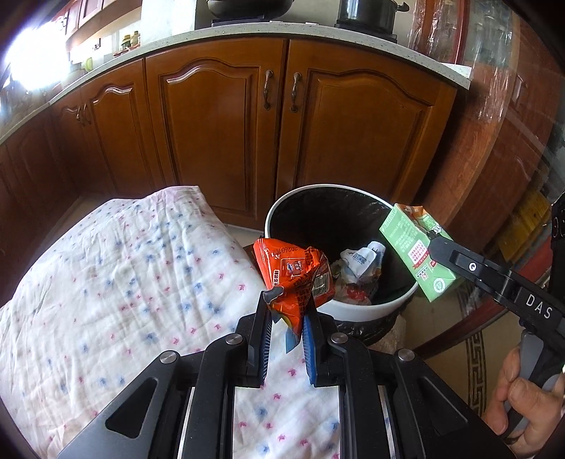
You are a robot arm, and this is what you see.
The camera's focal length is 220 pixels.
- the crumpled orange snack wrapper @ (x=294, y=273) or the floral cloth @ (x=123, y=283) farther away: floral cloth
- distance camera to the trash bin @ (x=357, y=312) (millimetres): 188
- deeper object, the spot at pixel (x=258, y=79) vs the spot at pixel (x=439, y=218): spot at pixel (x=439, y=218)
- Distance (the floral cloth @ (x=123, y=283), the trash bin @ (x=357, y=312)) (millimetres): 262
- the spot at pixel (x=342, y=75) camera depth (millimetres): 413
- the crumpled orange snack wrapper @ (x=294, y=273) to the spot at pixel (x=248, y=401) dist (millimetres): 131
